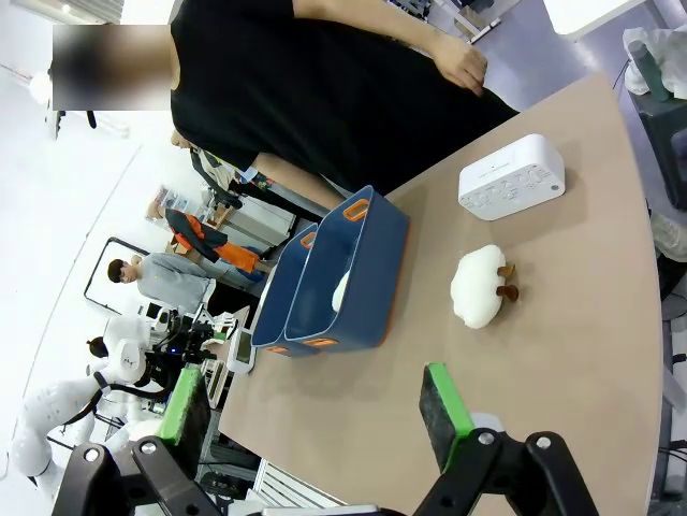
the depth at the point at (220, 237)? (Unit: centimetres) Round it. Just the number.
391
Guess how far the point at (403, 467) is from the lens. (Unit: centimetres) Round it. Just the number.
44
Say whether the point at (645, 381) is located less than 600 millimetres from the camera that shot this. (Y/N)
Y
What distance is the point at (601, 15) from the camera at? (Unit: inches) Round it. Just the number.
18
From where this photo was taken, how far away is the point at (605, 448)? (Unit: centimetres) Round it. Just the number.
25
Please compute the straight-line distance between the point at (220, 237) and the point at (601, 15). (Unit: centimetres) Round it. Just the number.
386
